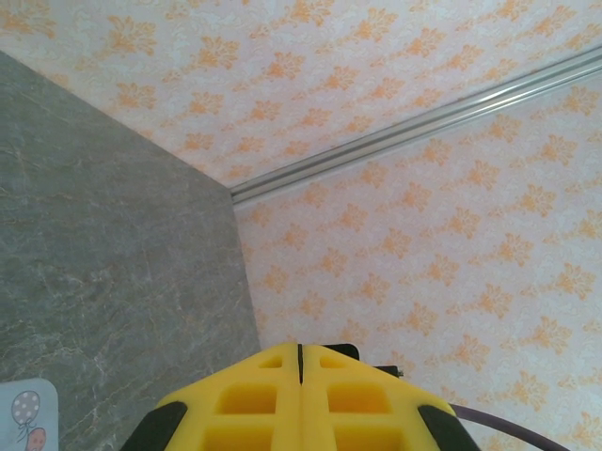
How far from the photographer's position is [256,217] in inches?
31.36

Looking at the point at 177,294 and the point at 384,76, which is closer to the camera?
the point at 177,294

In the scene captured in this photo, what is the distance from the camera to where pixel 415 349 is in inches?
25.21

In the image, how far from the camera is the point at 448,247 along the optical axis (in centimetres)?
65.6

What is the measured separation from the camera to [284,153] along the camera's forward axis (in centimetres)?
71.4

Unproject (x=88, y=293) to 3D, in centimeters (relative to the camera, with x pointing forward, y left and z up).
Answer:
(35.8, 20.2, -6.6)

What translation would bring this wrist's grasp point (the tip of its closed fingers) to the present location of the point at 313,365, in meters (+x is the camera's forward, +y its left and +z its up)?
(-0.015, -0.003, 0.005)

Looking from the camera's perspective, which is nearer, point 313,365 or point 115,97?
point 313,365

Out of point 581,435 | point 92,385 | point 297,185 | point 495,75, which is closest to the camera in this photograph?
point 92,385

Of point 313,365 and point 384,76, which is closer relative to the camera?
point 313,365

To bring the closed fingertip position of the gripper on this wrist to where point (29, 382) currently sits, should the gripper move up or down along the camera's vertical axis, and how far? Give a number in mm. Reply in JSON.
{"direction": "down", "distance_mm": 55}

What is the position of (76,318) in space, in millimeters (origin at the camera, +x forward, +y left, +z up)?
(336, 201, -85)

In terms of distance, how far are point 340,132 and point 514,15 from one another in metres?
0.309

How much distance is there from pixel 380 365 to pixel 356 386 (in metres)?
0.636

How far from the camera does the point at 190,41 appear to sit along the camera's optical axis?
41.8 centimetres

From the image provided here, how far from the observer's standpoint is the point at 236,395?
7.2 cm

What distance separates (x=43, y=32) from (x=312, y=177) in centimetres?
49.7

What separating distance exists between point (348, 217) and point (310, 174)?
117 millimetres

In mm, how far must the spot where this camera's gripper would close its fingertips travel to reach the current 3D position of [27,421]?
200

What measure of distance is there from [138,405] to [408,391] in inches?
15.10

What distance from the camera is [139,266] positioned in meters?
0.438

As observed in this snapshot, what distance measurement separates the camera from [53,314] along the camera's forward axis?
31.6cm

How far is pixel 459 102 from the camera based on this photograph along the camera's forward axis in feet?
2.201

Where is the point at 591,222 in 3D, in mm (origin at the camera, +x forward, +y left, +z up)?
(591, -476, 7)

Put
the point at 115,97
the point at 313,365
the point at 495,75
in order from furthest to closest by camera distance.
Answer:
the point at 495,75, the point at 115,97, the point at 313,365

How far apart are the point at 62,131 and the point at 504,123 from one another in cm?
69.0

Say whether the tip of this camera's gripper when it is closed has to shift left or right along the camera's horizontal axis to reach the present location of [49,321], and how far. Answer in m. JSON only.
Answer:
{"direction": "left", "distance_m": 0.211}
